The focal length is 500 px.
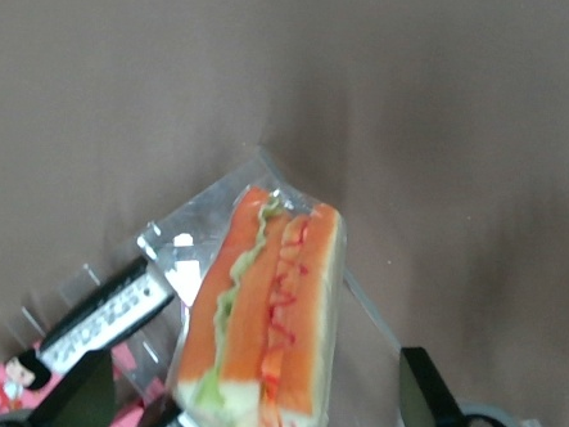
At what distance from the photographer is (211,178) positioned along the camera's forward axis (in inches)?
15.70

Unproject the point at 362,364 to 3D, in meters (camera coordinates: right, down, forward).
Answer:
(0.067, 0.128, 0.429)

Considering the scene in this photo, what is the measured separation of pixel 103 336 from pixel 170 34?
23.3 centimetres

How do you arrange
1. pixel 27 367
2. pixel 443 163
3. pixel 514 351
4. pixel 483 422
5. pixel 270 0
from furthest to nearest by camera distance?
pixel 514 351 → pixel 443 163 → pixel 270 0 → pixel 27 367 → pixel 483 422

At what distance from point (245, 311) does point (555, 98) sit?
0.347 metres

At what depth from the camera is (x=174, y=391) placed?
0.522 feet

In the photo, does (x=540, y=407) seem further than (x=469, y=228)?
Yes

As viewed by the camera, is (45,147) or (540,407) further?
(540,407)

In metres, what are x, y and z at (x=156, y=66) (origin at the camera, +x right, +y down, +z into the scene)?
(-0.101, -0.116, 0.382)

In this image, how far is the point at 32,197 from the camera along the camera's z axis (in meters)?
0.398

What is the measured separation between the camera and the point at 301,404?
5.79 inches

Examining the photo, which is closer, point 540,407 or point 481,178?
point 481,178

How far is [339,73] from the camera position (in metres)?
0.387

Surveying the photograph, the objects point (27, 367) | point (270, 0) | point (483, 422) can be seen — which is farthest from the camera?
point (270, 0)

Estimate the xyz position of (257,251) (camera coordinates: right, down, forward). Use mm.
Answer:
(-10, 15, 196)

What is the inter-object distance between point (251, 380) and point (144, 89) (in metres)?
0.296

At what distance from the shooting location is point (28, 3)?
372mm

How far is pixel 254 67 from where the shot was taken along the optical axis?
1.261ft

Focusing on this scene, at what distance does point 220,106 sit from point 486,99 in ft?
0.703

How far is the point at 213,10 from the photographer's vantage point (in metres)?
0.376

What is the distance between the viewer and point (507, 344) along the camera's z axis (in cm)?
43.0

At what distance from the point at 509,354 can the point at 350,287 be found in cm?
15.3

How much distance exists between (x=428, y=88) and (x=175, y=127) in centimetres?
20.5
